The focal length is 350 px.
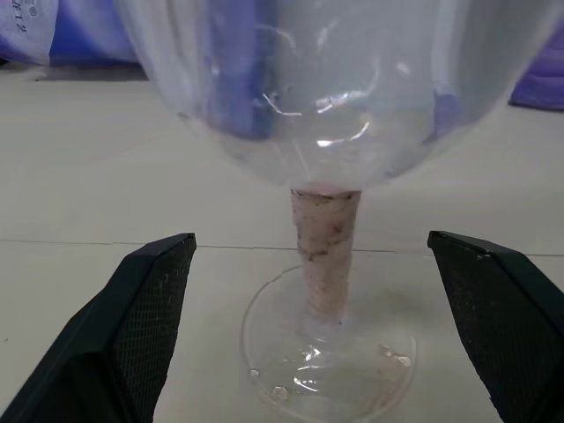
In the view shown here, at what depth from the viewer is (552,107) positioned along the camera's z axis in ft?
0.87

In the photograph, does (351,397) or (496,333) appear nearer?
(496,333)

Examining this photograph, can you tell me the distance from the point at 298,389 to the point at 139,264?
85 mm

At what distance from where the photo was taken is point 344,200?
0.09 meters

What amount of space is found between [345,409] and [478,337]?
63 mm

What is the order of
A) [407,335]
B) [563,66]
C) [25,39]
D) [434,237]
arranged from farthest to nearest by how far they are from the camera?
1. [25,39]
2. [563,66]
3. [407,335]
4. [434,237]

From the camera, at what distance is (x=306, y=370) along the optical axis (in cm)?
13.1

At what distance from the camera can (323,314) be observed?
0.13 meters

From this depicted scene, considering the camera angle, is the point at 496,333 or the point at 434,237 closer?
the point at 496,333

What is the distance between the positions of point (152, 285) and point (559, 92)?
12.10 inches

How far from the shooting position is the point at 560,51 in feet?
0.76

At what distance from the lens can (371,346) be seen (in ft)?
0.45

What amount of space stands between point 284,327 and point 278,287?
0.066ft

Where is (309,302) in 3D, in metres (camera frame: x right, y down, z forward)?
(0.012, 0.033, 0.128)

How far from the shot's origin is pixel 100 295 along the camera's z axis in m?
0.07

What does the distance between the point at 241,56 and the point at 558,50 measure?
0.24 meters

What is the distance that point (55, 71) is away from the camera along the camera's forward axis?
40.7 cm

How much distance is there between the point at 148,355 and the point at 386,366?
96 mm

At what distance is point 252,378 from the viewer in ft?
0.43

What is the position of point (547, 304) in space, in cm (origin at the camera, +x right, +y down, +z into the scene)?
(4.9, 1.6, 6.2)

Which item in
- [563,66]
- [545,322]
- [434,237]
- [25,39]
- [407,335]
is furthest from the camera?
[25,39]

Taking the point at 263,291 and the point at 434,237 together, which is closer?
the point at 434,237

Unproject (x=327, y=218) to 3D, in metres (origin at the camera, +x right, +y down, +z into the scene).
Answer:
(0.013, 0.001, 0.091)
